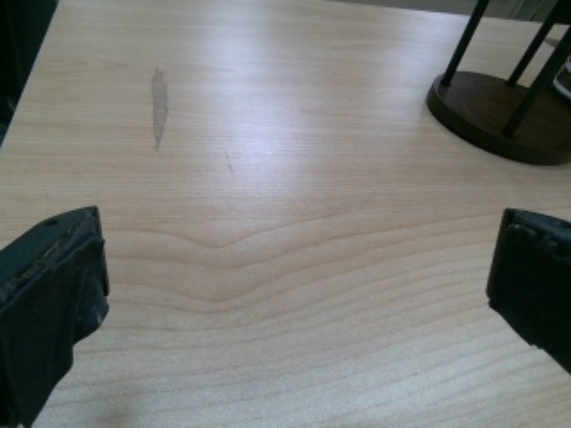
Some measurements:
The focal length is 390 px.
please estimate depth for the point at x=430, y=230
18.9 centimetres
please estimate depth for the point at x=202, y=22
33.2 centimetres
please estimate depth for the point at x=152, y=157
18.8 centimetres
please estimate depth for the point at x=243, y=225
16.7 centimetres
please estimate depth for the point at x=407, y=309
15.3 centimetres
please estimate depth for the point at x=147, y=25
30.4 centimetres
